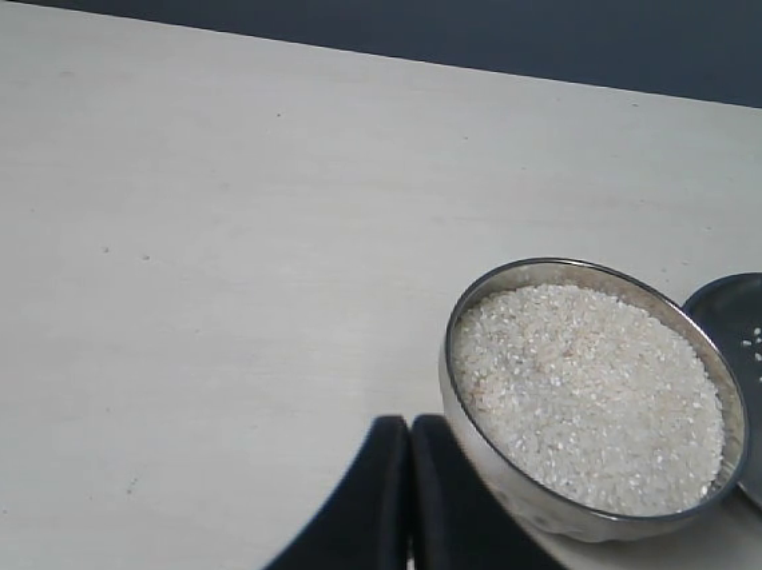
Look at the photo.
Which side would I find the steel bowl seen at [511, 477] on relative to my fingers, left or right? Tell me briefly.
Should be right.
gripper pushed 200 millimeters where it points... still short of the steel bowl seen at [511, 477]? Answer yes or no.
no
